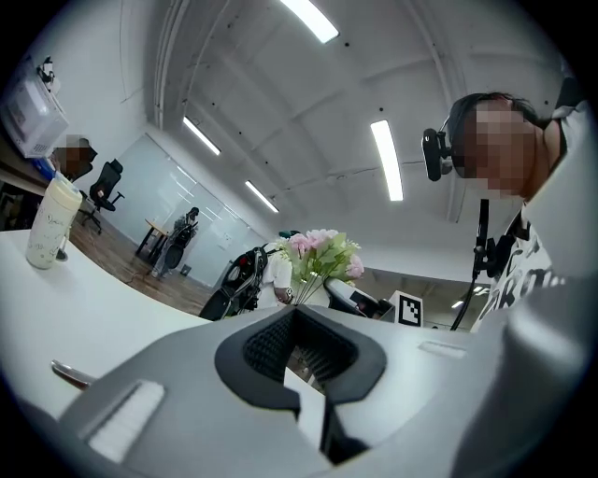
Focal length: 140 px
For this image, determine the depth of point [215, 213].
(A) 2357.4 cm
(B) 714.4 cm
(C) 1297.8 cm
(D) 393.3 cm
(D) 393.3 cm
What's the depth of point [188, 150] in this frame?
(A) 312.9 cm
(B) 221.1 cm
(A) 312.9 cm
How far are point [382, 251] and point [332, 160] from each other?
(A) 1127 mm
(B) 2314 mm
(B) 2314 mm
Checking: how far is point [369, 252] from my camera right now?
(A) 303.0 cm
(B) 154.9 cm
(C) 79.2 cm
(A) 303.0 cm
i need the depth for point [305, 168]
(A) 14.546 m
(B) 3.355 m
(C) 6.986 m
(B) 3.355 m
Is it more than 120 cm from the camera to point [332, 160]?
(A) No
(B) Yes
(B) Yes
